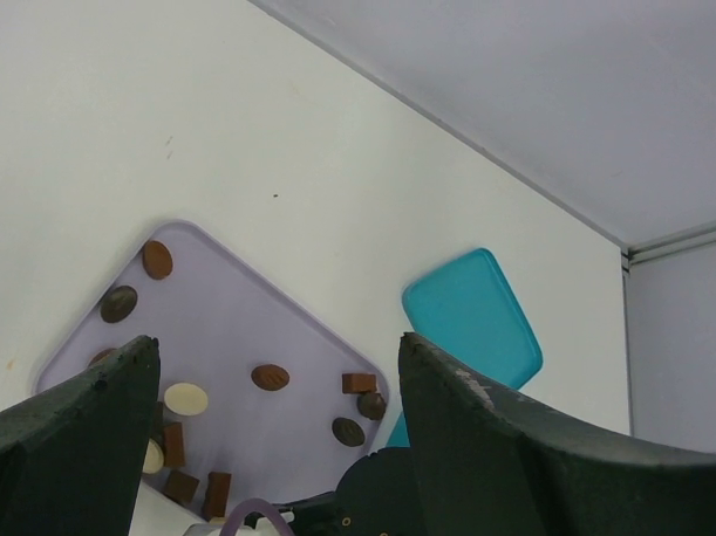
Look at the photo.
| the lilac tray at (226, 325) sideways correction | 5.2 centimetres to the left. |
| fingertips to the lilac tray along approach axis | 19.8 centimetres. |
